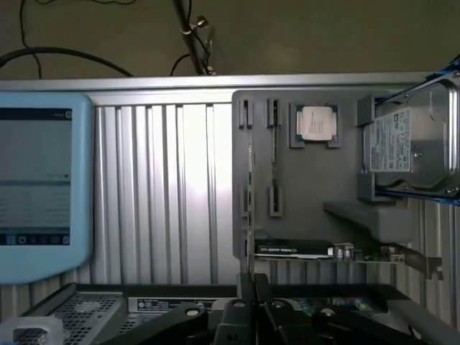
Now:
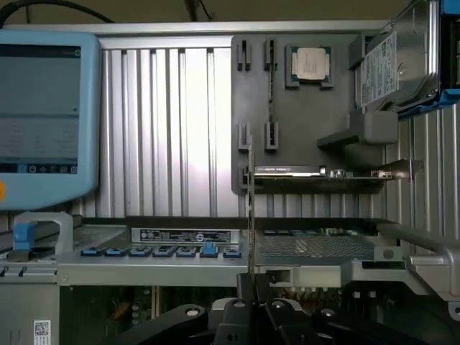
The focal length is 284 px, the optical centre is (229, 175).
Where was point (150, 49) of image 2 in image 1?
[146, 106]
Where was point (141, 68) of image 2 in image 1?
[136, 126]
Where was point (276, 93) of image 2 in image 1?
[280, 153]
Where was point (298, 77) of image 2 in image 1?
[303, 137]
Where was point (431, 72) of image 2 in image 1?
[451, 167]
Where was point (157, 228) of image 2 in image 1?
[155, 297]
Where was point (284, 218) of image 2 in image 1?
[288, 285]
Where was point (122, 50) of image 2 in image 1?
[116, 106]
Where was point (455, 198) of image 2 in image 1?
out of view
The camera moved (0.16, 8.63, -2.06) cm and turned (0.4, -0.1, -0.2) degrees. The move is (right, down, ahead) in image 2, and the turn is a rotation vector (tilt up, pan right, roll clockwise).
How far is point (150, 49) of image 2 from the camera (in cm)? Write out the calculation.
In image 1: (146, 106)
Lens distortion: small
With the camera's turn undone = (146, 106) rotated by (-0.4, 0.1, 0.2) degrees = (147, 108)
Disparity in y = 108 - 49 = 59 px
Pixels from centre = 108 - 175 = -67 px
Depth = (focal length · move down - pixels from centre · move ahead) / disparity = (284 · 8.63 - (-67) · (-2.06)) / 59 = (2450.92 - 138.02) / 59 = 2312.9 / 59 = 39.2 cm
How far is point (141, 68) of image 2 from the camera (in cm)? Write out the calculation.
In image 1: (136, 126)
Lens distortion: small
With the camera's turn undone = (136, 126) rotated by (-0.4, 0.1, 0.2) degrees = (137, 128)
Disparity in y = 128 - 68 = 60 px
Pixels from centre = 128 - 175 = -47 px
Depth = (focal length · move down - pixels from centre · move ahead) / disparity = (284 · 8.63 - (-47) · (-2.06)) / 60 = (2450.92 - 96.82) / 60 = 2354.1 / 60 = 39.2 cm
